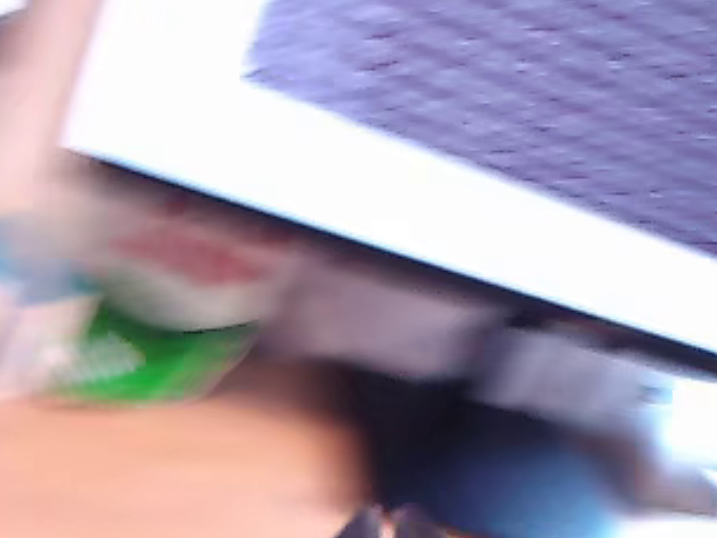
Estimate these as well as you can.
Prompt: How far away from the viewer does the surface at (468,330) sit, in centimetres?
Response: Approx. 73.6 cm

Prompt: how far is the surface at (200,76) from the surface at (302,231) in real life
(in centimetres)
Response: Approx. 9.0 cm

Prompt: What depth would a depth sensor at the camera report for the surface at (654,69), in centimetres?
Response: Approx. 54.5 cm

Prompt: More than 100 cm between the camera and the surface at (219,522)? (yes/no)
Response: No

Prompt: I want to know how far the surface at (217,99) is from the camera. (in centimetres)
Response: Approx. 50.3 cm

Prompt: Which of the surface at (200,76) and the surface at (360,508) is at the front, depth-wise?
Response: The surface at (200,76)

